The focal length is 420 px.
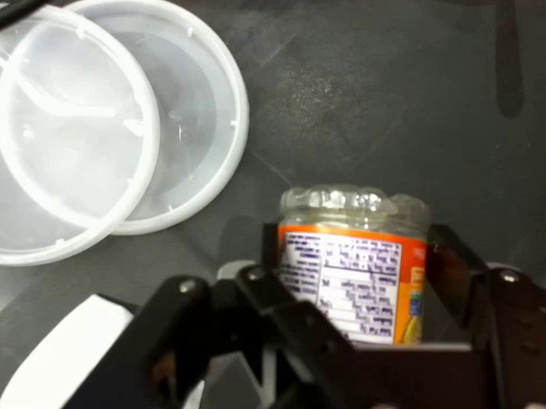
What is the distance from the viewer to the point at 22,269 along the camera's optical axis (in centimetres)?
20.4

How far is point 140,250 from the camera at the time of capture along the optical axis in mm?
208

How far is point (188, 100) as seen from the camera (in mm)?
213

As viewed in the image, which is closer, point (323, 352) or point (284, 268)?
point (323, 352)

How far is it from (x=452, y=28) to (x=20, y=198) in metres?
0.238

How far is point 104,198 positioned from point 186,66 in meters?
0.078

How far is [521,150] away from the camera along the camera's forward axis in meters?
0.222

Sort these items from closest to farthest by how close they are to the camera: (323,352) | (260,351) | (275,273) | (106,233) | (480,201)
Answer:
(323,352) → (260,351) → (275,273) → (106,233) → (480,201)

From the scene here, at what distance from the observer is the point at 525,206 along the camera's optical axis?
22.0cm

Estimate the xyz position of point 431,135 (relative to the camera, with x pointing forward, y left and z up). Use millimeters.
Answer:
(221, -84, 37)

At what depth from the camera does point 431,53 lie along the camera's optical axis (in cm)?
22.4

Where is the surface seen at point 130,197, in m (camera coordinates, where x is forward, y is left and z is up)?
(0.196, 0.067, 0.003)

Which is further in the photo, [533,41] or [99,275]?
[533,41]

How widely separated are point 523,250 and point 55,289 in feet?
0.783

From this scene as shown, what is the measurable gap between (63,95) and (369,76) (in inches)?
6.12

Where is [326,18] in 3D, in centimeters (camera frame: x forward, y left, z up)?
(22.4, -2.9, 10.0)

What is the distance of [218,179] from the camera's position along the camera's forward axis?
0.207m

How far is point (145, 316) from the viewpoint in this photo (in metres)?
0.102

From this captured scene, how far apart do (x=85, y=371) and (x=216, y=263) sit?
0.075 meters

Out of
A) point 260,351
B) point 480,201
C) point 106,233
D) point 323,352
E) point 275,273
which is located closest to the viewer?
point 323,352

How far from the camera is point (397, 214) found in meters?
0.152

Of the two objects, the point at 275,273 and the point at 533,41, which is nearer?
the point at 275,273

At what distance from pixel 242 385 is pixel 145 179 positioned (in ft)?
0.364
